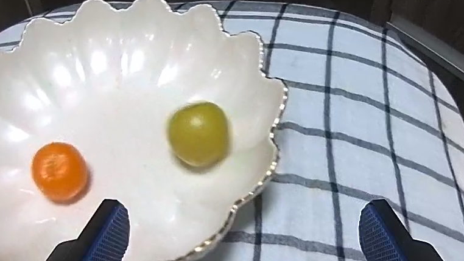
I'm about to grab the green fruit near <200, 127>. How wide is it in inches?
Probably around 1.7 inches.
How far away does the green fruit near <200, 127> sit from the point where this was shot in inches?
It's 10.3 inches away.
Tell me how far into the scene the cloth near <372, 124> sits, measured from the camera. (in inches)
12.5 inches.
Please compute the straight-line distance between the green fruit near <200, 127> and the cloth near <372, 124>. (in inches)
It comes to 6.1 inches.
